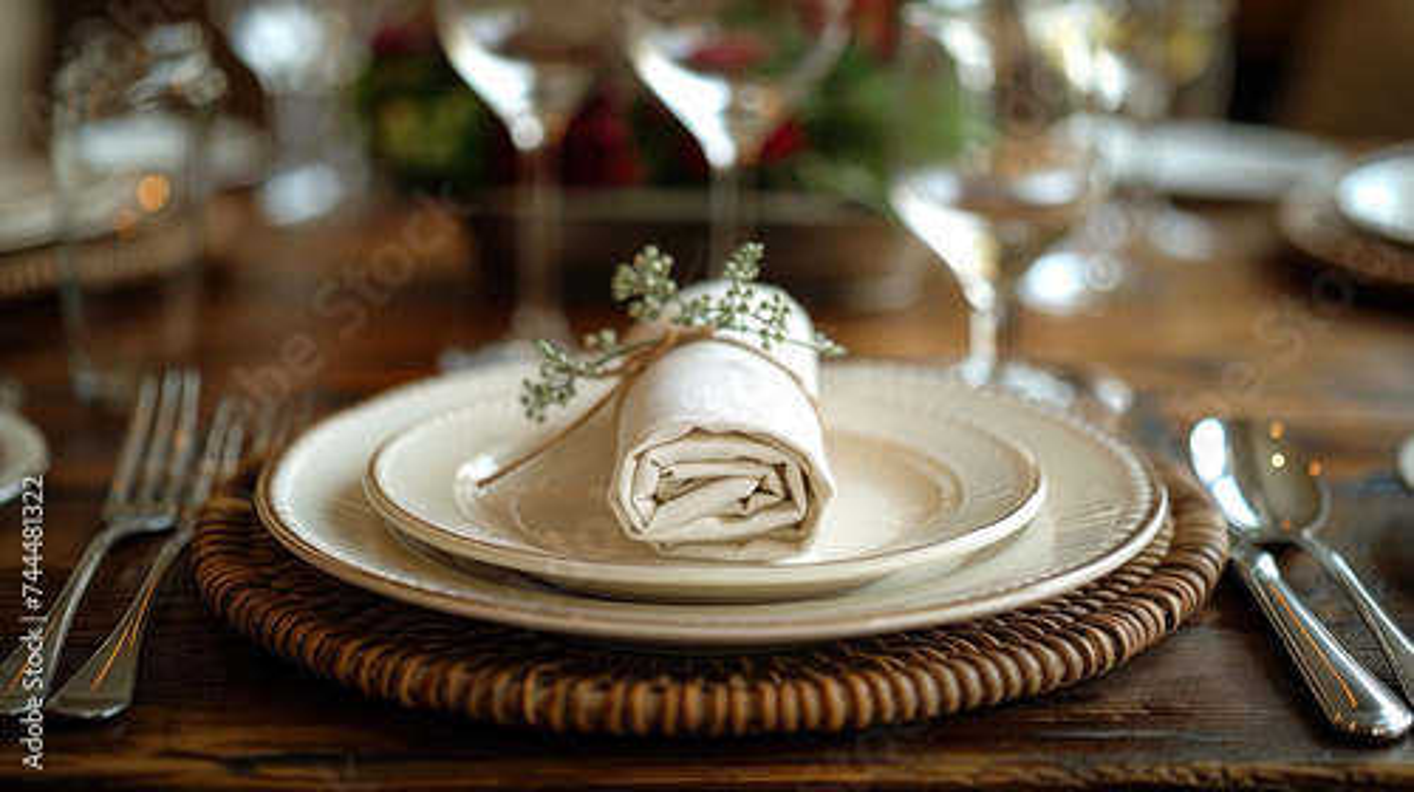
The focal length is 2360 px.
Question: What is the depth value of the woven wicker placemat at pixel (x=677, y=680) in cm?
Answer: In camera coordinates, the woven wicker placemat at pixel (x=677, y=680) has a depth of 66.5 cm.

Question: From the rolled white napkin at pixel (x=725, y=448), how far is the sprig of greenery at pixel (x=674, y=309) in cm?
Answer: The straight-line distance between the rolled white napkin at pixel (x=725, y=448) and the sprig of greenery at pixel (x=674, y=309) is 11.9 cm.

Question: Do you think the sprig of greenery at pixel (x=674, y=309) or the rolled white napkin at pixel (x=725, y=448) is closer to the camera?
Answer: For the sprig of greenery at pixel (x=674, y=309) versus the rolled white napkin at pixel (x=725, y=448), closer to the camera is the rolled white napkin.

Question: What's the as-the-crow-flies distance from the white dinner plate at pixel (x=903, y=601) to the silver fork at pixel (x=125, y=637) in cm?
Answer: Measured in 3D, the distance from the white dinner plate at pixel (x=903, y=601) to the silver fork at pixel (x=125, y=637) is 23.5 cm.

